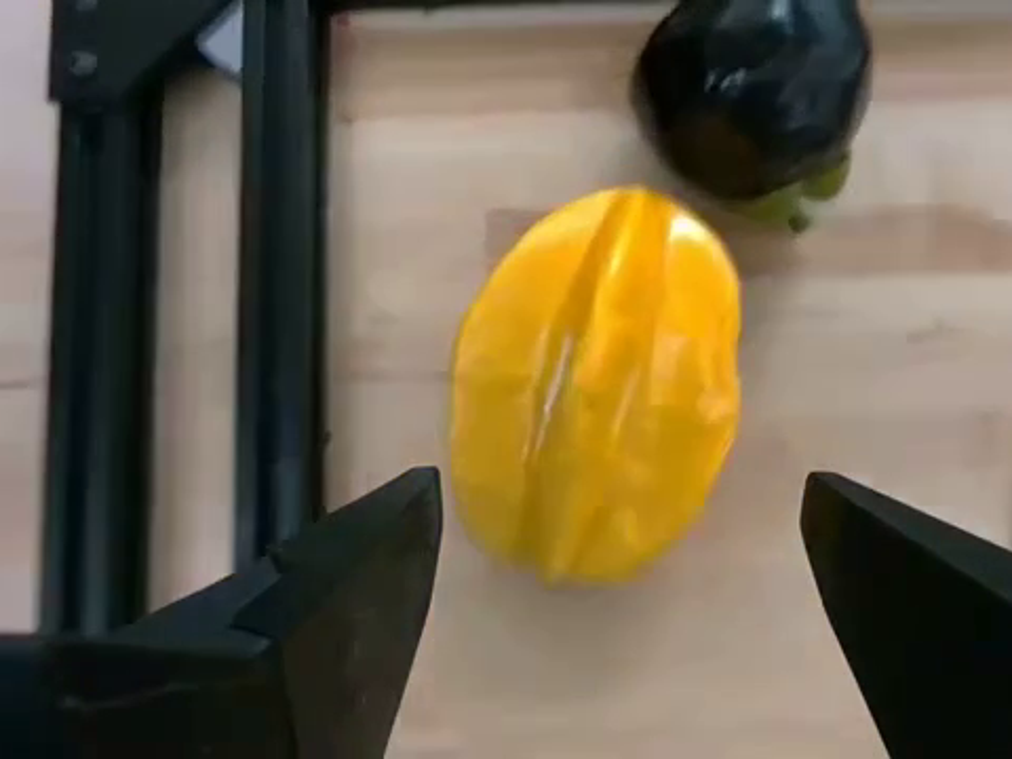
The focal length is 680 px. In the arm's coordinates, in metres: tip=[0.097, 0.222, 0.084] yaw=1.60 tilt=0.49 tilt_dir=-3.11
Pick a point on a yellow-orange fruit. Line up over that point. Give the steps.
Yellow-orange fruit: pixel (595, 414)
Where the gripper would land: (616, 496)
Offset right in the image ~ -0.005 m
Offset up in the image ~ 0.019 m
Image right, in the arm's axes = (cos(yaw), sin(yaw)) = (cos(1.60), sin(1.60)) = (-0.029, 1.000)
Image up, in the arm's axes = (-sin(yaw), cos(yaw)) = (-1.000, -0.029)
Move = offset right * image right + offset up * image up = -0.005 * (-0.029, 1.000) + 0.019 * (-1.000, -0.029) = (-0.019, -0.006) m
New position = tip + move = (0.097, 0.222) + (-0.019, -0.006) = (0.078, 0.216) m
Length of the move = sqrt((-0.019)**2 + (-0.006)**2) = 0.01992 m
Lined up before the move (within 0.02 m)? 0.01992 < 0.02, so yes
